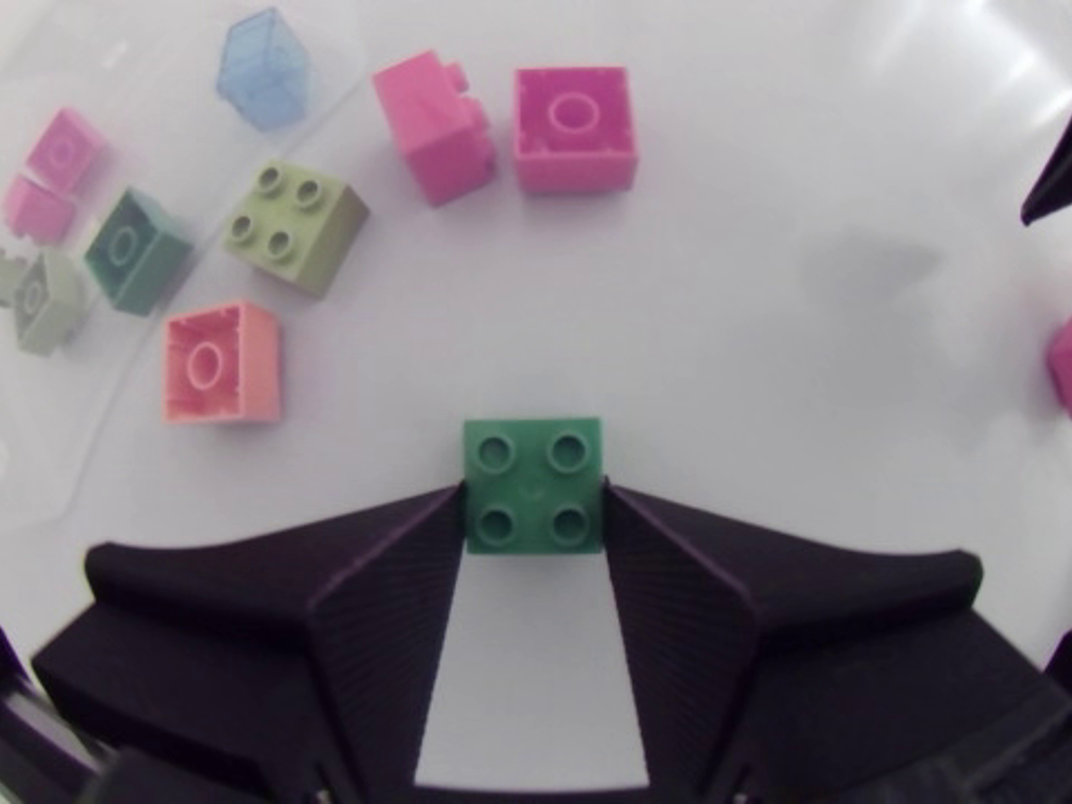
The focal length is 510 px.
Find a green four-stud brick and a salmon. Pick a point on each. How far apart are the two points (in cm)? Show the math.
Green four-stud brick: at (534, 483), depth ≈ 10.2 cm
Salmon: at (222, 365), depth ≈ 11.9 cm
Gap in the image plane ≈ 8.8 cm
Depth gap = 11.9 - 10.2 = 1.7 cm
Total distance = √(gap in the image plane² + depth gap²) = √(8.8² + 1.7²) = 9.0 cm
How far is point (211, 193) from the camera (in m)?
0.15
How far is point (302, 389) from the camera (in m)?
0.14
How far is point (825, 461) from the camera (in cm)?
12.5
